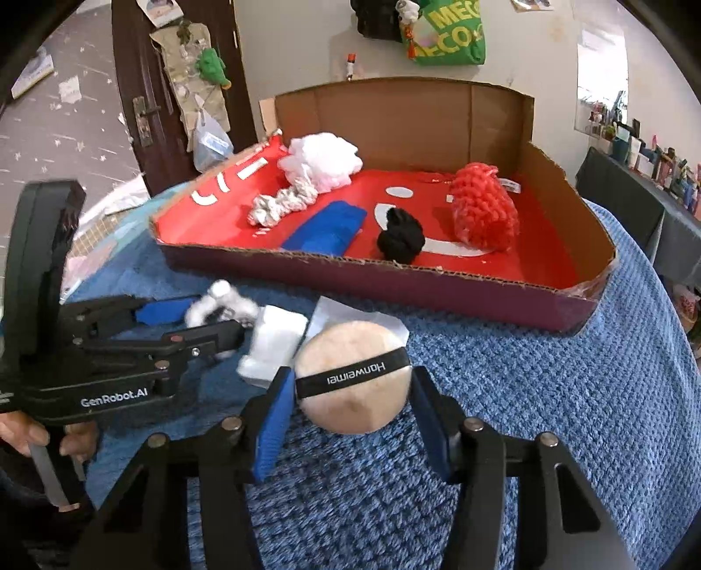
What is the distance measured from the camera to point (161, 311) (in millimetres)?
163

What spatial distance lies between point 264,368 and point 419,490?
0.320 ft

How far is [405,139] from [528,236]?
210 mm

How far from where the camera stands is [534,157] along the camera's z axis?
204 millimetres

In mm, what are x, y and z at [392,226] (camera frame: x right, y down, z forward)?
(29, -55, 183)

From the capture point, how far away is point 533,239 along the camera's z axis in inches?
7.48

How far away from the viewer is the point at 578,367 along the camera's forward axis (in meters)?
0.118

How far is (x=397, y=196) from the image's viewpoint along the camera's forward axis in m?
0.280

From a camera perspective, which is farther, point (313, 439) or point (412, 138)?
point (412, 138)

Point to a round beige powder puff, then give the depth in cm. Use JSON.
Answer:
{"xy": [355, 382], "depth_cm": 11.6}

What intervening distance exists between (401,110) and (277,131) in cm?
17.5

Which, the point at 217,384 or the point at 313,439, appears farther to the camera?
the point at 217,384

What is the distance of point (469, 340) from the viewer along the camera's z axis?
0.479 ft

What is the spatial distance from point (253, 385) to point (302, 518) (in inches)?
3.09

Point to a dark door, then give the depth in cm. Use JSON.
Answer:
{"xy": [175, 110], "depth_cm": 81.3}

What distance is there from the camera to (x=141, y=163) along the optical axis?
0.770 m

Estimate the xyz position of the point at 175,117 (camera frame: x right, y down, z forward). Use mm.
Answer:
(-829, -885, 832)

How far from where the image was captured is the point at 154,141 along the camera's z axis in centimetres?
78.8

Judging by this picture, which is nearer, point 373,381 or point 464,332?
point 373,381
